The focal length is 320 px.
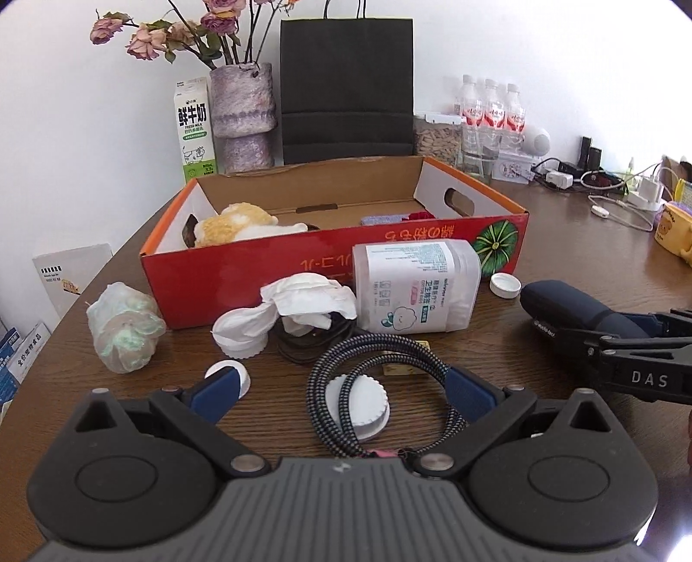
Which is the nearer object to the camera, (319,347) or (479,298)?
(319,347)

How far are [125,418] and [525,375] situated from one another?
0.23m

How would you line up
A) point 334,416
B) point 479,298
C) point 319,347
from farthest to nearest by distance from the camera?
point 479,298
point 319,347
point 334,416

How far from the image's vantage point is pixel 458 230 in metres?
0.25

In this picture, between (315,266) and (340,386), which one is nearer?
(340,386)

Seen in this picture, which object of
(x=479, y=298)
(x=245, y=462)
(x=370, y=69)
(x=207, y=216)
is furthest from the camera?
(x=370, y=69)

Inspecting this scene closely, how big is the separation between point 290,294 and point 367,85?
51.8 cm

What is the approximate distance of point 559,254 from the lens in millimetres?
347

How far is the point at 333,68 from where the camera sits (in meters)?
0.51

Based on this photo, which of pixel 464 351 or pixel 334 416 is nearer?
pixel 334 416

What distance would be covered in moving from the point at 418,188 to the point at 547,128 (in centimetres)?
56.5

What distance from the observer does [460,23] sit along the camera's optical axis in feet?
1.72

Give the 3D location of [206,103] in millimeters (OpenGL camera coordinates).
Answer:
(-280, 380, -539)

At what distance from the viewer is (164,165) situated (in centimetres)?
68.0

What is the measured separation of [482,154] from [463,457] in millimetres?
645

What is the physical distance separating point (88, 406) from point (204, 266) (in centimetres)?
16.1

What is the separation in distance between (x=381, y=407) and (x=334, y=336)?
0.06 meters

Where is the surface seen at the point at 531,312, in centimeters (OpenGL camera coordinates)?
(14.7, -1.8, -22.2)

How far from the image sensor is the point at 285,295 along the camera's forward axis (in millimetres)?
200

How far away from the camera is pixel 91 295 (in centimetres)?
29.3

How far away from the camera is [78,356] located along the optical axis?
0.21 metres

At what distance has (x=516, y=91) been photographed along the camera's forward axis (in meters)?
0.59

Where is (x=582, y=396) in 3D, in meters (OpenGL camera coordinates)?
(0.074, -0.033, -0.076)
